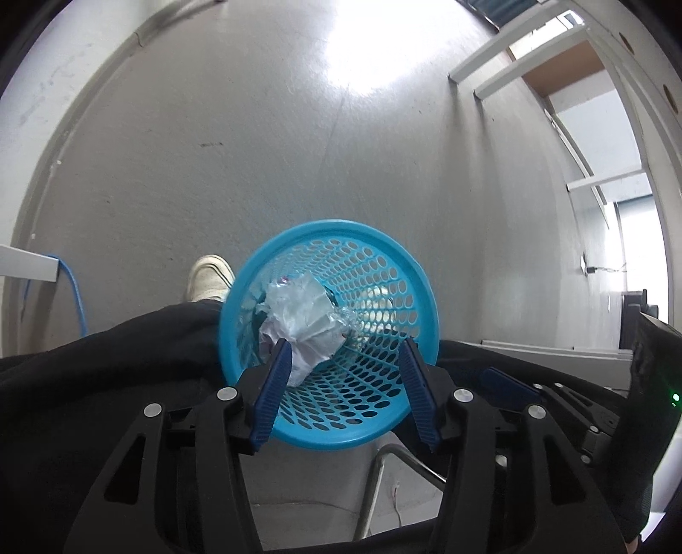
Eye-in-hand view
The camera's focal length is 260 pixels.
Query: Estimate depth: the grey floor @ (x=256, y=149). Report lengths in metres. Digits only.
Result: 0.477
Query: Pick the farther one: the spot at pixel (x=457, y=437) or the spot at pixel (x=510, y=126).
Result: spot at pixel (x=510, y=126)
Query: As seen in the photo, which lies farther from the camera: the spot at pixel (x=295, y=193) or the spot at pixel (x=400, y=140)?
Result: spot at pixel (x=400, y=140)
Query: Let me know the depth of the spot at pixel (x=517, y=265). Report lengths in metres. Digits only.
Result: 0.779
Query: From where the camera sits, does the spot at pixel (x=293, y=203) lie nearer than the spot at pixel (x=491, y=451)? (Y/N)
Result: N.
